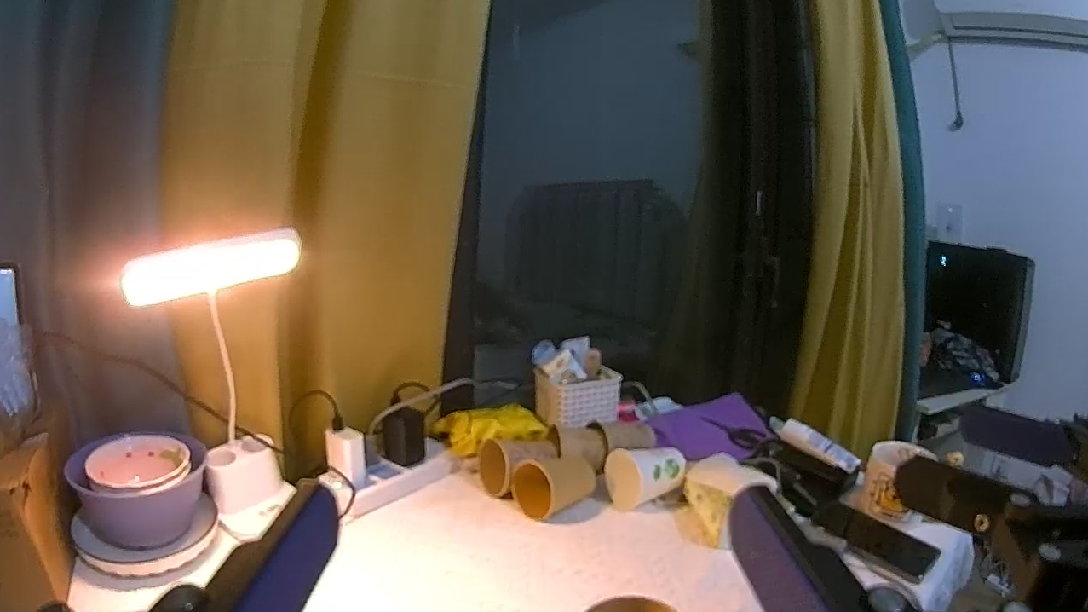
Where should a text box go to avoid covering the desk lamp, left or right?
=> right
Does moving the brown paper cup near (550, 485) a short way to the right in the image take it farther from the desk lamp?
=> yes
